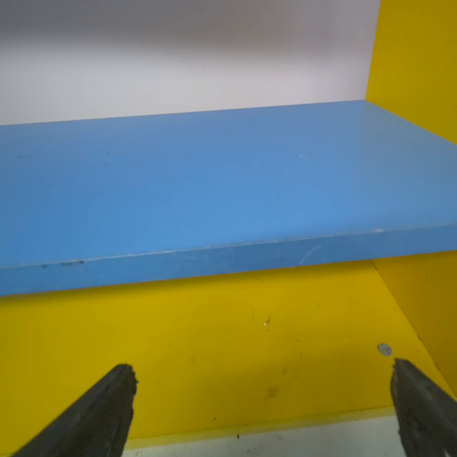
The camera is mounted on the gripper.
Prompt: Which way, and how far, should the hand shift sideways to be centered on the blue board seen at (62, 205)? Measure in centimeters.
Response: left 8.7 cm

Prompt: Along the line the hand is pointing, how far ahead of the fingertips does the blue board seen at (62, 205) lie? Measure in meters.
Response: 0.051 m

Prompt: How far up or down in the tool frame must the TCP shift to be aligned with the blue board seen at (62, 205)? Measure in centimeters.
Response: up 3.9 cm

